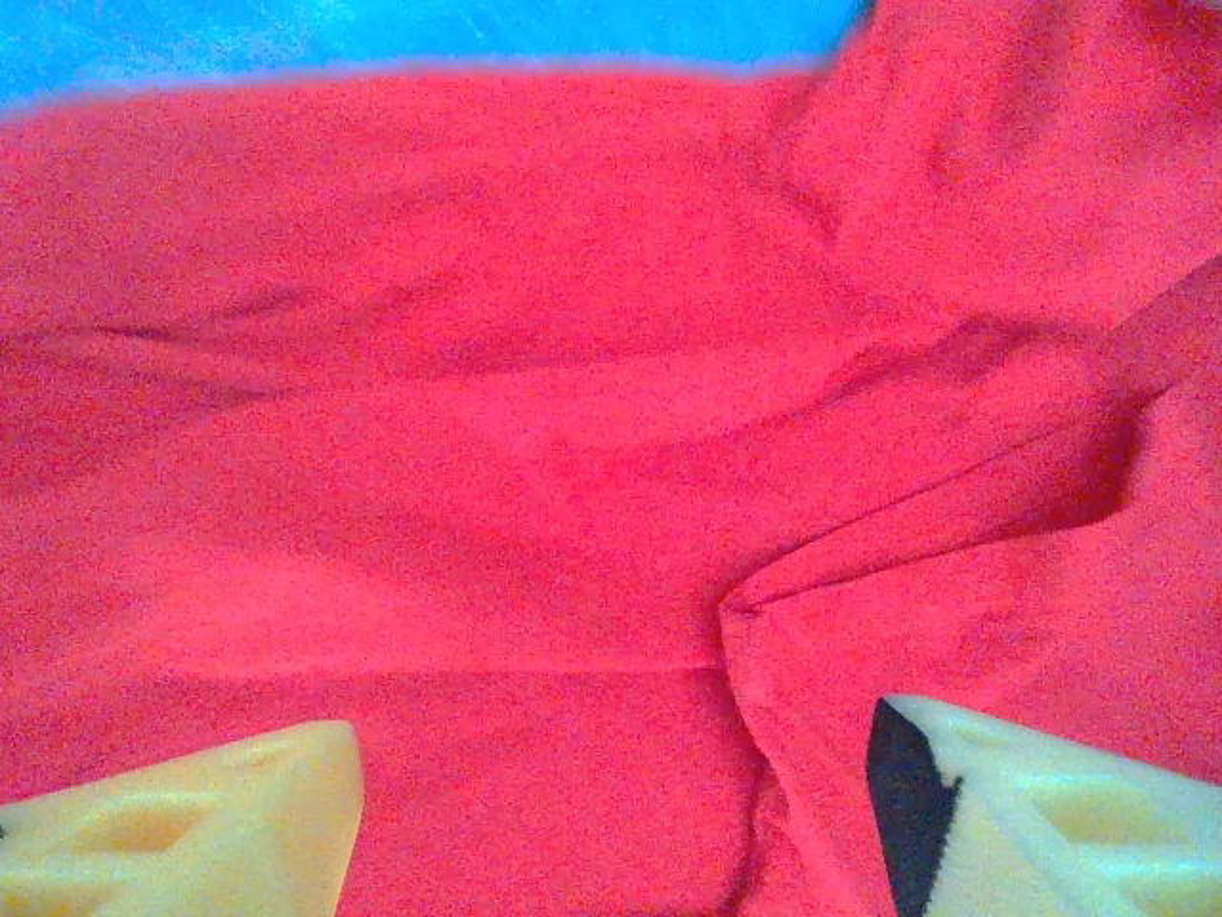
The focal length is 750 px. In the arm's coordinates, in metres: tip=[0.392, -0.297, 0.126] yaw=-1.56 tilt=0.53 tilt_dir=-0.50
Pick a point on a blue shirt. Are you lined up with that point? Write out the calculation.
Blue shirt: at (382, 29)
Where the gripper would land: (501, 590)
Gap right in the image ≈ -0.030 m
Gap up in the image ≈ 0.150 m
Image right, in the arm's axes = (cos(yaw), sin(yaw)) = (cos(-1.56), sin(-1.56)) = (0.011, -1.000)
Image up, in the arm's axes = (-sin(yaw), cos(yaw)) = (1.000, 0.011)
Move = gap right · image right + gap up · image up = -0.030 · (0.011, -1.000) + 0.150 · (1.000, 0.011) = (0.150, 0.032) m
Goal = tip + move = (0.392, -0.297) + (0.150, 0.032) = (0.542, -0.265) m
Distance to move = √(0.150² + 0.032²) = 0.153 m
Lined up (within 0.02 m)? 0.153 ≥ 0.02, so no
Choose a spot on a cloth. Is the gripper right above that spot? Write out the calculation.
Cloth: at (573, 476)
Where the gripper would land: (501, 590)
Gap right in the image ≈ 0.019 m
Gap up in the image ≈ 0.031 m
Image right, in the arm's axes = (cos(yaw), sin(yaw)) = (cos(-1.56), sin(-1.56)) = (0.011, -1.000)
Image up, in the arm's axes = (-sin(yaw), cos(yaw)) = (1.000, 0.011)
Move = gap right · image right + gap up · image up = 0.019 · (0.011, -1.000) + 0.031 · (1.000, 0.011) = (0.031, -0.019) m
Goal = tip + move = (0.392, -0.297) + (0.031, -0.019) = (0.423, -0.316) m
Distance to move = √(0.031² + (-0.019)²) = 0.036 m
Lined up (within 0.02 m)? 0.036 ≥ 0.02, so no
